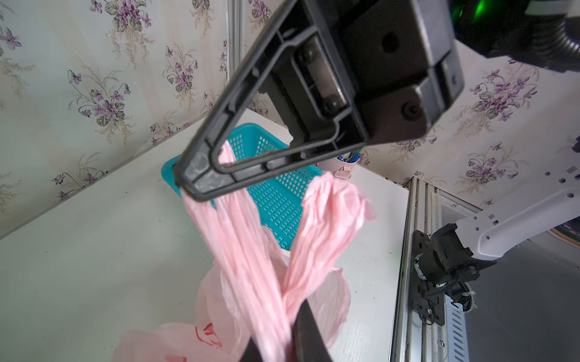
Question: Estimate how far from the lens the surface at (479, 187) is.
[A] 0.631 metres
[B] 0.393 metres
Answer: [A]

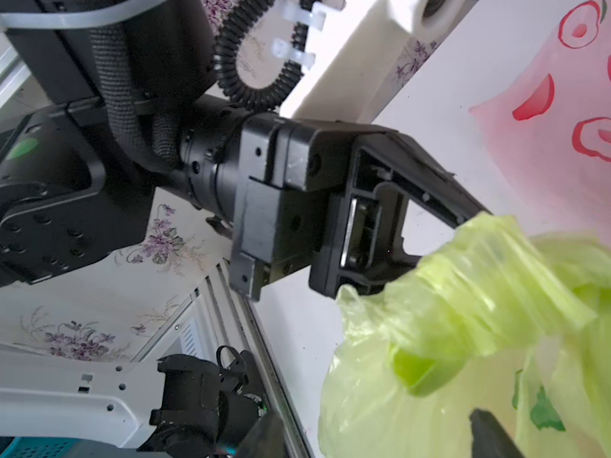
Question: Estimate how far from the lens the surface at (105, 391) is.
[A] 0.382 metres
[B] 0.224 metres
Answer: [A]

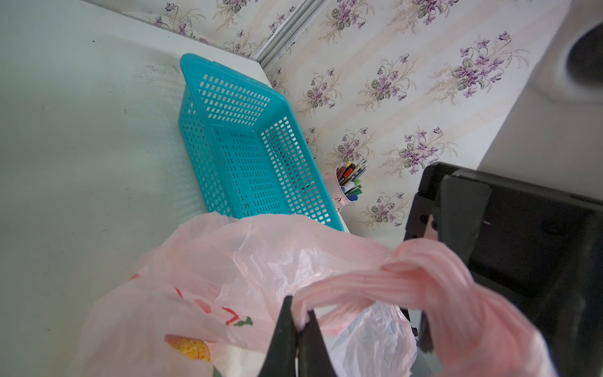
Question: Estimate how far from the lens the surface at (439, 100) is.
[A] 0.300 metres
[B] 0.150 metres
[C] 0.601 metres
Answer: [C]

